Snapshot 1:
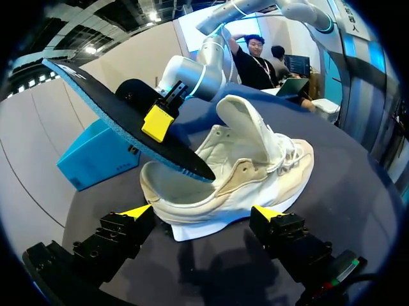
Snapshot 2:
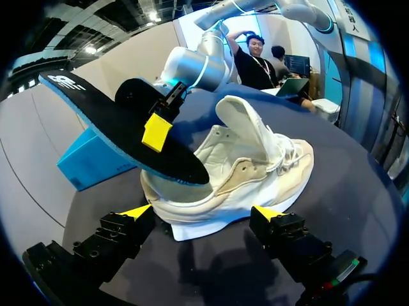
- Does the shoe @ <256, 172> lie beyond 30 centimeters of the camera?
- no
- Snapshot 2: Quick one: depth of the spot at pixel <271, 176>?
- It's 15.1 centimeters away.
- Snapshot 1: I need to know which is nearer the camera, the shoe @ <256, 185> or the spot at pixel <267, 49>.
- Pretty sure it's the shoe @ <256, 185>.
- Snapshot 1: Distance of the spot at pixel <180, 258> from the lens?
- The camera is 15.6 centimeters from the spot at pixel <180, 258>.
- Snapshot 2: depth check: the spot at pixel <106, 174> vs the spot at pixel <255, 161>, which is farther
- Looks like the spot at pixel <106, 174>.
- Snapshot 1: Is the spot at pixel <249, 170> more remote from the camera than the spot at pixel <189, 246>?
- no
